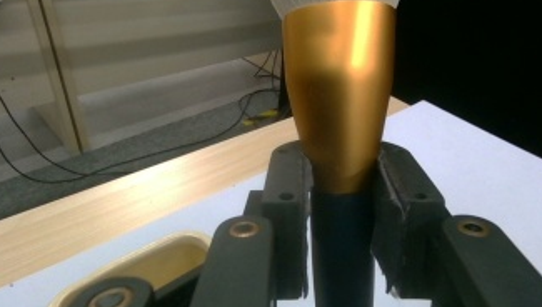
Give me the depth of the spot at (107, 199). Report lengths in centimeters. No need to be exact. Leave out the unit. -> 40
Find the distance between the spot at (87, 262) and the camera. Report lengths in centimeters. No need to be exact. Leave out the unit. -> 31
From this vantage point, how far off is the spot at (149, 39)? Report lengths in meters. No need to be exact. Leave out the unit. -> 1.44
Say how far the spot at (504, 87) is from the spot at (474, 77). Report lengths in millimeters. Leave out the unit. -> 94
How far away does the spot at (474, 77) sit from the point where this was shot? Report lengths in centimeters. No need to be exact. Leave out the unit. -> 105
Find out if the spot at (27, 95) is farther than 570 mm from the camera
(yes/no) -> yes
